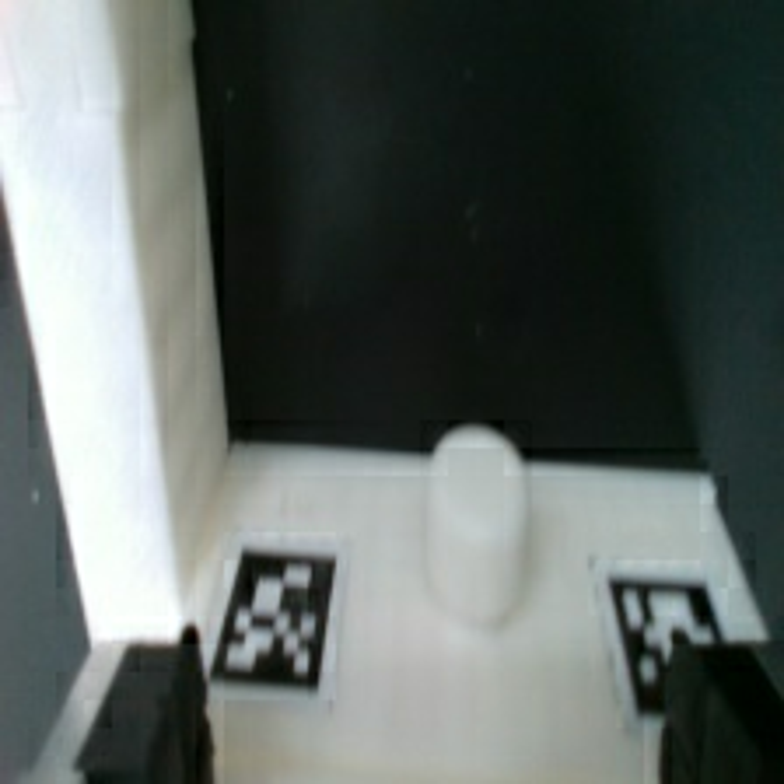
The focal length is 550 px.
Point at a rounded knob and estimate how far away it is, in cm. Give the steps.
Position in the image: (474, 526)
Edge pixels: (428, 525), (523, 525)
Span in the image = 523 - 428 = 95 px
Physical span ≈ 1.8 cm
Depth = focal length × physical span / span in the image = 550 × 1.8 / 95 = 10.4 cm
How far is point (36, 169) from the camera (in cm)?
8.7
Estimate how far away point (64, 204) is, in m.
0.09
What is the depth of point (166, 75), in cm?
9.8
